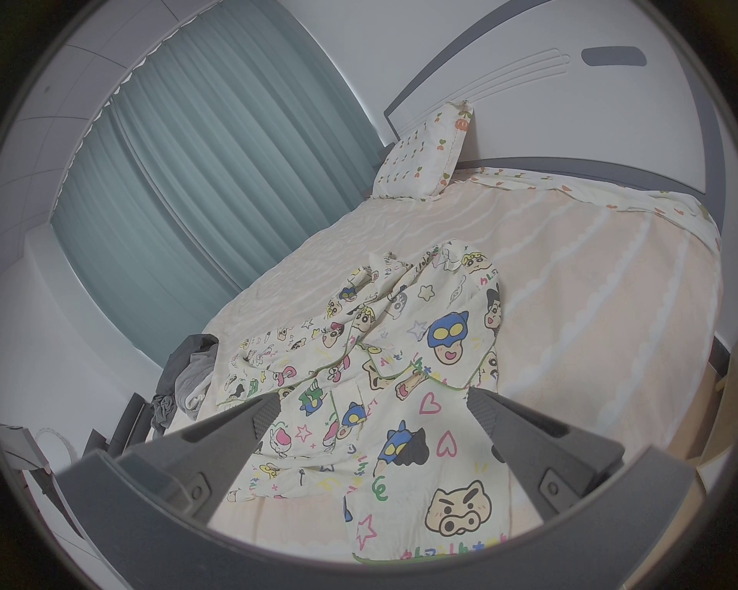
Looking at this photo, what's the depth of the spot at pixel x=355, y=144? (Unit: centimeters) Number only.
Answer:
133.4
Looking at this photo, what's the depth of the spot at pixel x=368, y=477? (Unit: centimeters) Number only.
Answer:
14.3
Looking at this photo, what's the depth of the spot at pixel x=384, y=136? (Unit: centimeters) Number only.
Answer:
121.6
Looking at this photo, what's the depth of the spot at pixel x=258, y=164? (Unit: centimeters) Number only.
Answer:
120.8
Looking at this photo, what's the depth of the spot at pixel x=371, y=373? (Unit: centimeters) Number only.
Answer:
23.5
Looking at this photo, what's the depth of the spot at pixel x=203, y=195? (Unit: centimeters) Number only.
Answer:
116.9
